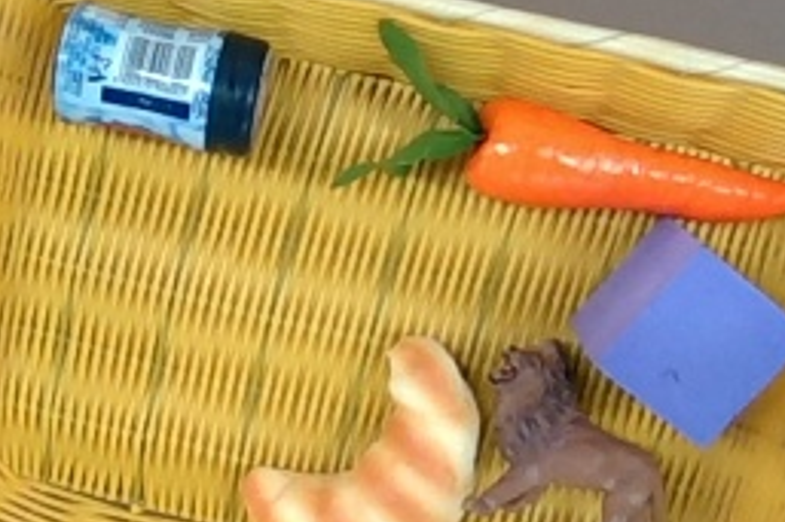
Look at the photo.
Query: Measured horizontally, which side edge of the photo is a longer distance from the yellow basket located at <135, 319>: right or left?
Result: Right
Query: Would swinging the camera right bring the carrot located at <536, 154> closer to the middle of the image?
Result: Yes
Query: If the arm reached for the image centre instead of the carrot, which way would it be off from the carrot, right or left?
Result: Left
